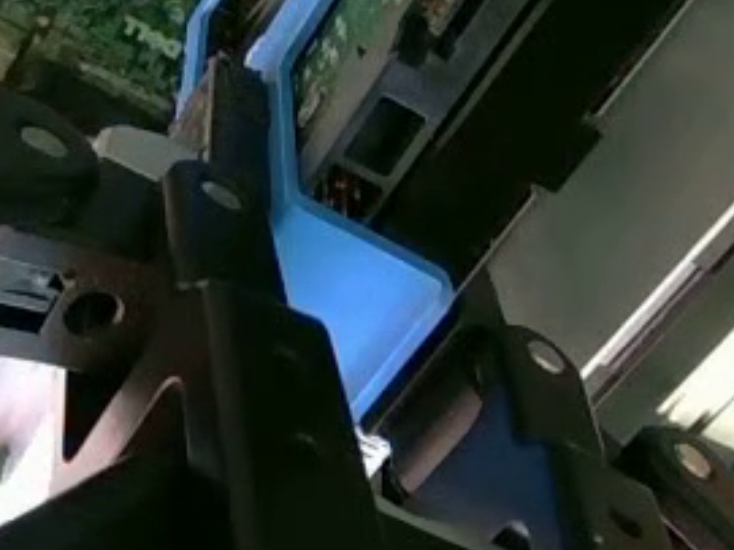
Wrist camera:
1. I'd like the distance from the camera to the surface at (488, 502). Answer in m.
0.113 m or so.
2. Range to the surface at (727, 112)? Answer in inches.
Depth: 14.7 in.
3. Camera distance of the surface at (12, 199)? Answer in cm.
Its depth is about 9.7 cm.
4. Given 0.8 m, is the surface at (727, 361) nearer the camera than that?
Yes.
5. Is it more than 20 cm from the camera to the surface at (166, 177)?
No.
